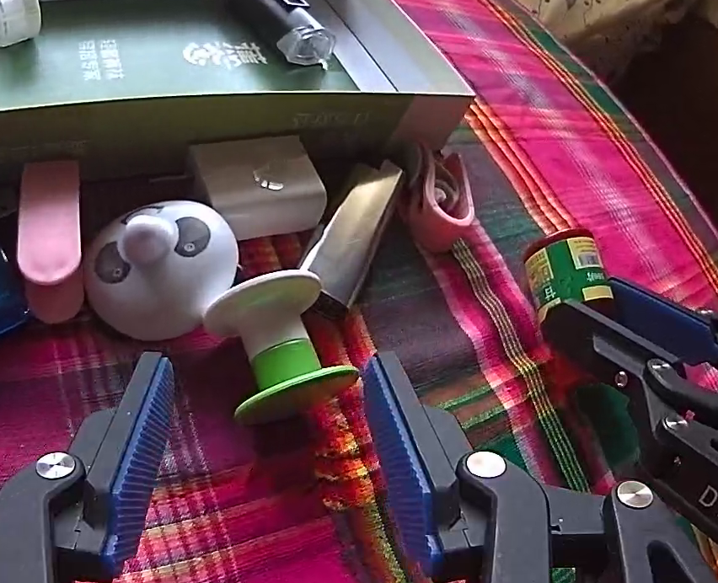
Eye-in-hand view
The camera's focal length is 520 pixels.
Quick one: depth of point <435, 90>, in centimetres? 23 centimeters.
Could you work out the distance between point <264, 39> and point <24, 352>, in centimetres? 19 centimeters.
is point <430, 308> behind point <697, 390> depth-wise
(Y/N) Y.
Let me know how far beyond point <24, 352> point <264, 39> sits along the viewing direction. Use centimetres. 11 centimeters.
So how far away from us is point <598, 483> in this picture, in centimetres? 17 centimeters.
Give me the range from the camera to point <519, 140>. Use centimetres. 27 centimeters.
